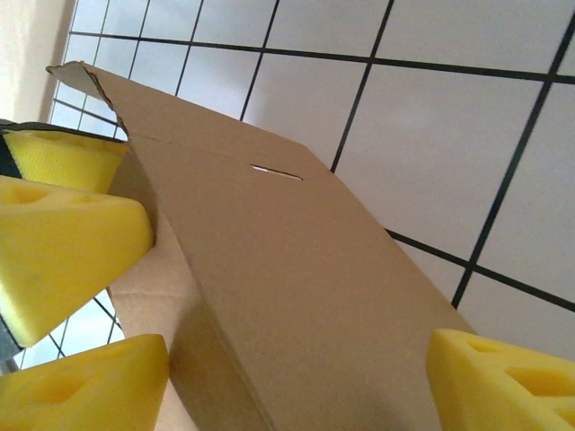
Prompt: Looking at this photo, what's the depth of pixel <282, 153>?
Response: 20.1 centimetres

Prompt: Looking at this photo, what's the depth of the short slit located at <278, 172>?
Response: 17.3 centimetres

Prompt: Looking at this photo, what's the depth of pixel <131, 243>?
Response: 9.5 centimetres

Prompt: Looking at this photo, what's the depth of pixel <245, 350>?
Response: 7.9 centimetres

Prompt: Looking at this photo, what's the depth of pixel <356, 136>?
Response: 23.1 centimetres

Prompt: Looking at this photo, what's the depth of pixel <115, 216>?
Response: 9.1 centimetres

